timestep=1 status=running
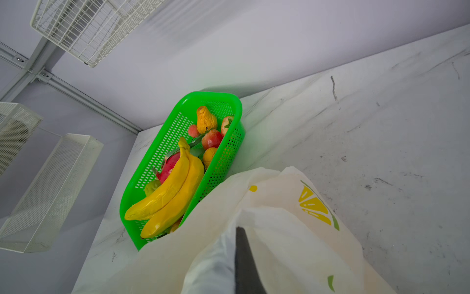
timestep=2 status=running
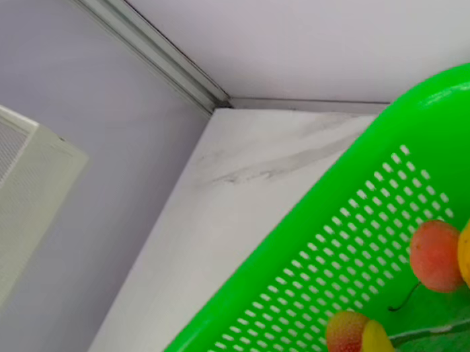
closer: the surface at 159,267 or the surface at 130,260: The surface at 159,267.
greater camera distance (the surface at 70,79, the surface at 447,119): The surface at 70,79.
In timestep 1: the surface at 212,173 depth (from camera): 34.7 cm.
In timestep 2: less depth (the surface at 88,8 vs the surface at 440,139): The surface at 440,139.
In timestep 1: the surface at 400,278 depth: 21.0 cm.
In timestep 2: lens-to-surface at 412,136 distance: 25.4 cm.
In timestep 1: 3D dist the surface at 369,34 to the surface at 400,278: 40.5 cm.
